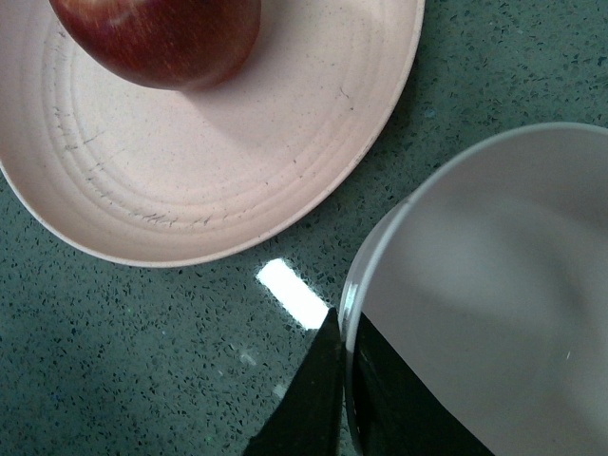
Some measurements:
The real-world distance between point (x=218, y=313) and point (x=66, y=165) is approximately 4.5 inches.
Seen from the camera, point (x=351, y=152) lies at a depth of 6.2 inches.
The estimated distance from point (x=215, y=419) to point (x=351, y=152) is 5.6 inches.
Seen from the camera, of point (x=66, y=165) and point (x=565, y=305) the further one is point (x=66, y=165).
